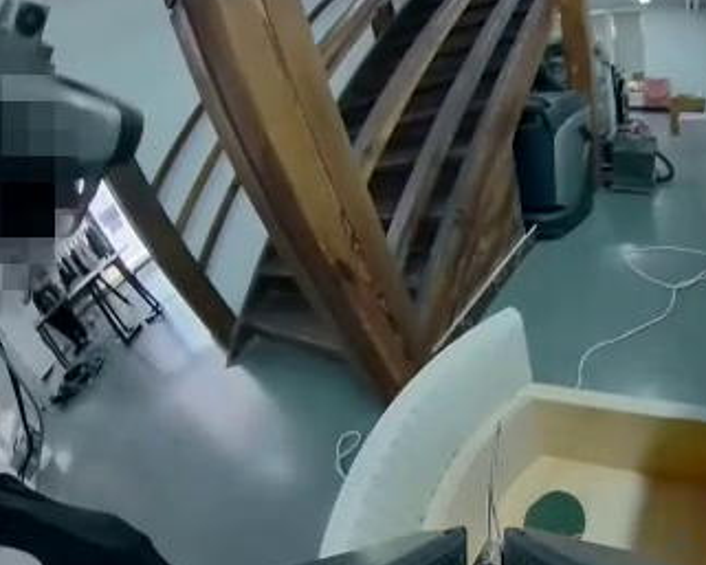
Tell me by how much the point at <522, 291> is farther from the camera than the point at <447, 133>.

Approximately 420 mm.

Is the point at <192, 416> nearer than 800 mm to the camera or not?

No.

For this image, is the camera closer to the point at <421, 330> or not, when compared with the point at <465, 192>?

Yes.

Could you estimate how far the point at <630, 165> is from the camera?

Approximately 1670 mm.

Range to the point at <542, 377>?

Approximately 907 mm.

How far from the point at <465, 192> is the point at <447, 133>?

Approximately 303 mm.

